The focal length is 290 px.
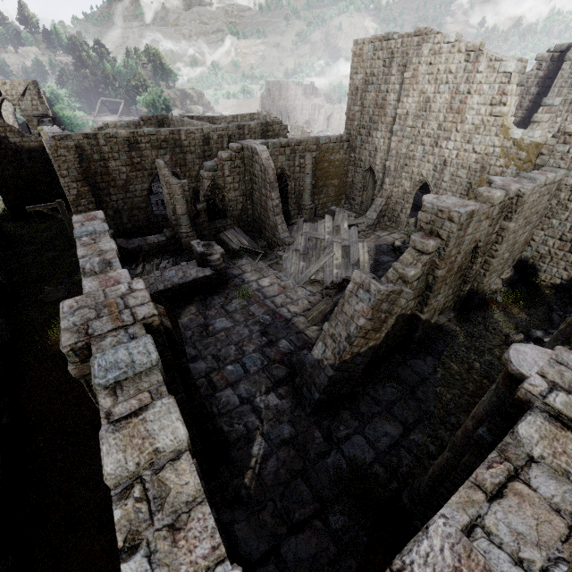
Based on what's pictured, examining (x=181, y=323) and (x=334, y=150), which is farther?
(x=334, y=150)

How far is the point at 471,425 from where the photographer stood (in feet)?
15.7

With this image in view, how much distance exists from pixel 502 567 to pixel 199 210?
19.6 m

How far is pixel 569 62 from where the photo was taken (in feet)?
59.3

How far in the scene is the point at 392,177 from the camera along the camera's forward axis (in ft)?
68.8

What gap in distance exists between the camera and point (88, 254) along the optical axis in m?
6.31

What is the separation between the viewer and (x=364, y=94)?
21531 millimetres

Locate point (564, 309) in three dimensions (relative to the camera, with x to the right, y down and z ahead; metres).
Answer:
(13.52, 1.15, 13.89)

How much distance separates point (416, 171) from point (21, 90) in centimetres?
3660

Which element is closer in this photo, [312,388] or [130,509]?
[130,509]

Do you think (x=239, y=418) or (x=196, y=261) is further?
(x=196, y=261)

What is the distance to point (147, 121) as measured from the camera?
2620 centimetres

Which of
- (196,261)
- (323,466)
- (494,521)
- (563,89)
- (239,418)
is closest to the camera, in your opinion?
(494,521)

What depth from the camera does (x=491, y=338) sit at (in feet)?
41.5

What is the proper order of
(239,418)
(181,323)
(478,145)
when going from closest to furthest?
(239,418), (181,323), (478,145)

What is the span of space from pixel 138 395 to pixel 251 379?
7686 mm

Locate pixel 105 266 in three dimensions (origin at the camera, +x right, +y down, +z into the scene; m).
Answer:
(-3.66, -0.39, 5.78)

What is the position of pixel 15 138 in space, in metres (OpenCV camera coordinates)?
(-23.28, -12.74, 24.62)

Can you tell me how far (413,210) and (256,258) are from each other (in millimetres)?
16538

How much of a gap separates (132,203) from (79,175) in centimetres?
329

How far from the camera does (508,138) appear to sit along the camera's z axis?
15211 millimetres

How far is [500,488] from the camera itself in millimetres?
2650

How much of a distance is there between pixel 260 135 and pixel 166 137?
292 inches
